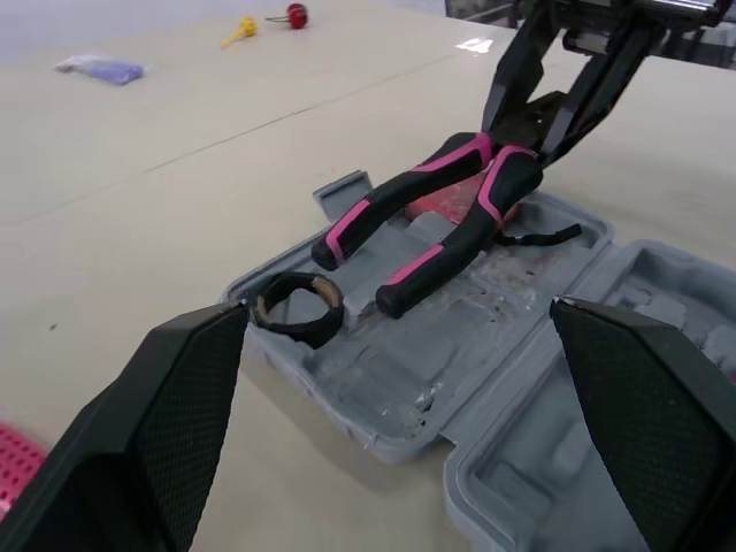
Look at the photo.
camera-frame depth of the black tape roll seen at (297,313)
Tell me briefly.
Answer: Approximately 8.5 in.
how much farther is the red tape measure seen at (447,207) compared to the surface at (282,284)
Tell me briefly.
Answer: Roughly 1.8 in farther from the camera.
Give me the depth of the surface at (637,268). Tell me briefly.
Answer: 9.5 in.
